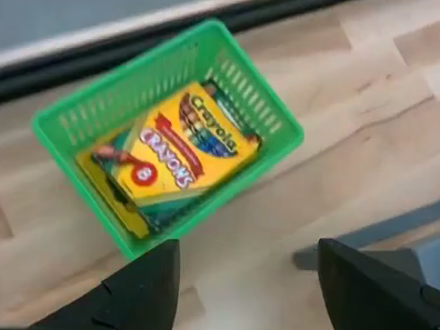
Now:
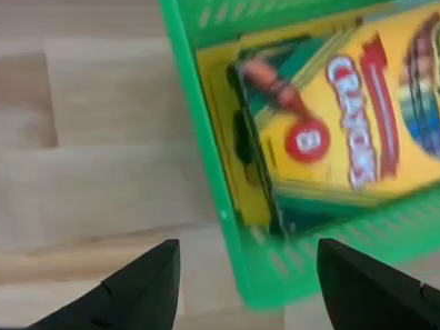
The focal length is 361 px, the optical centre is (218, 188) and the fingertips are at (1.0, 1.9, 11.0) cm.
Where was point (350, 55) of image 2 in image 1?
[149, 126]
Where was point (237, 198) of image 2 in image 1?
[127, 225]
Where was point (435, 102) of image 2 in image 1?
[208, 131]
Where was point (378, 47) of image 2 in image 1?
[162, 117]
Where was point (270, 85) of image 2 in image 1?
[112, 154]
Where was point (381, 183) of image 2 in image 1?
[198, 181]
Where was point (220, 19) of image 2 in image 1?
[83, 137]
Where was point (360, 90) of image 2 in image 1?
[162, 140]
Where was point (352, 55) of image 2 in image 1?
[150, 125]
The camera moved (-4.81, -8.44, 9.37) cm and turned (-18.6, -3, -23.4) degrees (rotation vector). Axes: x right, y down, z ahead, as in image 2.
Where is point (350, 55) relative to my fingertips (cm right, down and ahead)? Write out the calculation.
In image 1: (149, 126)
Lens distortion: small
Corrected for the turn = (149, 126) rotated by (18.6, 3, 23.4) degrees = (220, -25)
Parallax in x = 220 - 350 = -130 px
Pixels from centre = 220 - 218 = 2 px
Depth = (focal length × move right - pixels from centre × move ahead) / parallax = (361 × (-4.81) - 2 × 9.37) / (-130) = (-1736.41 - 18.74) / (-130) = -1755.15 / (-130) = 13.5 cm
Right of the camera = (x - centre x) × depth / focal length = (350 - 218) × 13.5 / 361 = 4.9 cm
Down from the camera = (y - centre y) × depth / focal length = (55 - 188) × 13.5 / 361 = -5.0 cm
From the fingertips = (right, down, depth) - fingertips = (4.9, -5.0, 13.5) - (1.0, 1.9, 11.0) = (3.9, -6.9, 2.5) cm
If I closed now, would that point be between the fingertips? no
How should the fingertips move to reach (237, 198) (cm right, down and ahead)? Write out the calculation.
In image 1: (127, 225)
Lens distortion: small
Corrected for the turn = (127, 225) rotated by (18.6, 3, 23.4) degrees = (160, 73)
Parallax in y = 73 - 198 = -125 px
Pixels from centre = 73 - 188 = -115 px
Depth = (focal length × move down - pixels from centre × move ahead) / parallax = (361 × (-8.44) - (-115) × 9.37) / (-125) = (-3046.84 - (-1077.55)) / (-125) = -1969.29 / (-125) = 15.8 cm
Right of the camera = (x - centre x) × depth / focal length = (237 - 218) × 15.8 / 361 = 0.8 cm
Down from the camera = (y - centre y) × depth / focal length = (198 - 188) × 15.8 / 361 = 0.4 cm
From the fingertips = (right, down, depth) - fingertips = (0.8, 0.4, 15.8) - (1.0, 1.9, 11.0) = (-0.2, -1.5, 4.8) cm
If I closed now, would that point be between the fingertips? no
